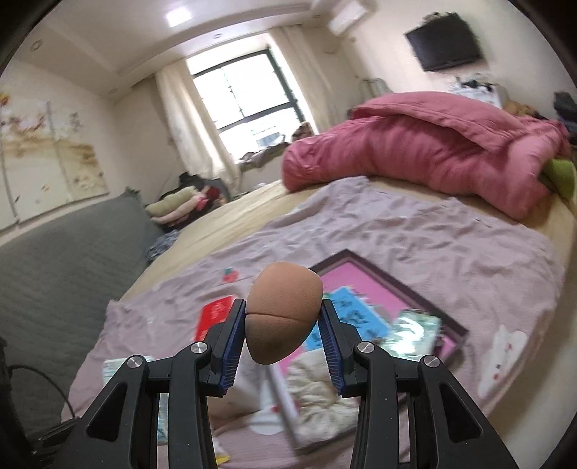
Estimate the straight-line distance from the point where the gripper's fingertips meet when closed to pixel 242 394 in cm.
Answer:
17.7

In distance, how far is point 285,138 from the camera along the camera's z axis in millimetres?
3043

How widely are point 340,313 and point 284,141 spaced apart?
3082 millimetres

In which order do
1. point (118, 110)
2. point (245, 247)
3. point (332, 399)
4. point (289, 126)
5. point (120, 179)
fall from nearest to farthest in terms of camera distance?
point (332, 399)
point (245, 247)
point (120, 179)
point (118, 110)
point (289, 126)

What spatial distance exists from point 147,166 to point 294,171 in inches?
94.45

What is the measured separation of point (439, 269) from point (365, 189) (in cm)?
53.3

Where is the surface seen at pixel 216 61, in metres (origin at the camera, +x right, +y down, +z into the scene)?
(-1.143, -3.107, 2.639)

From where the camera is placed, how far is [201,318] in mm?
344

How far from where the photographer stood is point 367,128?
77.3cm

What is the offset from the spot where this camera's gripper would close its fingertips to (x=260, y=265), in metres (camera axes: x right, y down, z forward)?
(-0.067, 0.014, 0.478)

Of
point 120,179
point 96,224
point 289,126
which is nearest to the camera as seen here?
point 96,224

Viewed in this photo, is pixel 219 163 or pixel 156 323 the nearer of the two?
pixel 156 323

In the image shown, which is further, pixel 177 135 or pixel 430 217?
pixel 177 135

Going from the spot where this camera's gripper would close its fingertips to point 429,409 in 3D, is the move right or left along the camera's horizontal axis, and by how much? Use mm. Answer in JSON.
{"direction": "right", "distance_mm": 43}

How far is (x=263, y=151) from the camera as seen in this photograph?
289.4 centimetres

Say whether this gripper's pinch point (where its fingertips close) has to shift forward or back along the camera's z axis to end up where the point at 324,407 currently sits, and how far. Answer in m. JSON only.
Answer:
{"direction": "forward", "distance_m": 0.043}

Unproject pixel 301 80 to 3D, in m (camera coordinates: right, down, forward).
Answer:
(0.237, -2.361, 2.520)

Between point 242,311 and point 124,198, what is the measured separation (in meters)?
2.034

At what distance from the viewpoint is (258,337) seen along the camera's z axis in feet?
0.324

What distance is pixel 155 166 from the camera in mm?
2499

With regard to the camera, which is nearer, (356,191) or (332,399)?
(332,399)

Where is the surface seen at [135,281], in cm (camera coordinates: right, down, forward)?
(-90.8, 21.0, 112.4)

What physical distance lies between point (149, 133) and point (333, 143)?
2.683 metres

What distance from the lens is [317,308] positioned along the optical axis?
0.107 metres

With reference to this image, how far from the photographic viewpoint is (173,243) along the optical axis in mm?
1521

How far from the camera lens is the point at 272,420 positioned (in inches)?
8.64

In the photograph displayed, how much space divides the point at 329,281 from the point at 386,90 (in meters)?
3.162
